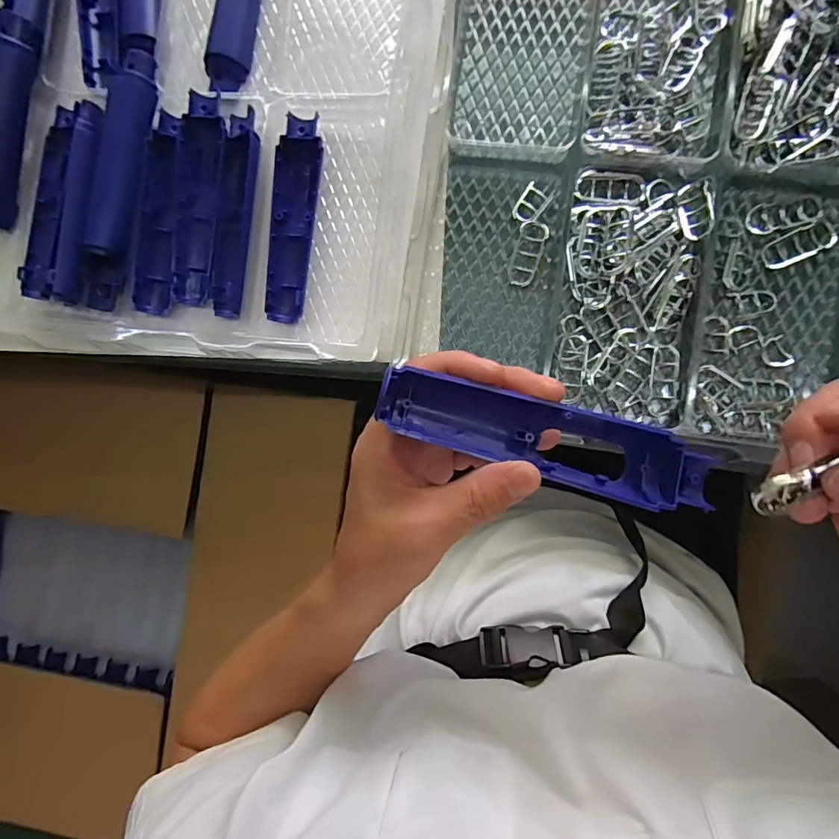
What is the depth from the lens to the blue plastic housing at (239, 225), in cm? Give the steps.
Edge pixels: (248, 107), (227, 319)
Real size across the view ~ 17.7 cm
Size in pixels = sqrt((248 - 227)**2 + (319 - 107)**2) = 213 px
Focal length ~ 470 px
Depth = focal length * real size / size in pixels = 470 * 17.7 / 213 = 39.1 cm
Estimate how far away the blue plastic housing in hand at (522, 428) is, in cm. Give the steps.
Edge pixels: (379, 392), (705, 484)
Real size across the view ~ 17.0 cm
Size in pixels = sqrt((705 - 379)**2 + (484 - 392)**2) = 339 px
Depth = focal length * real size / size in pixels = 470 * 17.0 / 339 = 23.6 cm
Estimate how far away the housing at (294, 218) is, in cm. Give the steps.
Edge pixels: (303, 119), (278, 323)
Real size across the view ~ 17.2 cm
Size in pixels = sqrt((303 - 278)**2 + (323 - 119)**2) = 206 px
Depth = focal length * real size / size in pixels = 470 * 17.2 / 206 = 39.2 cm
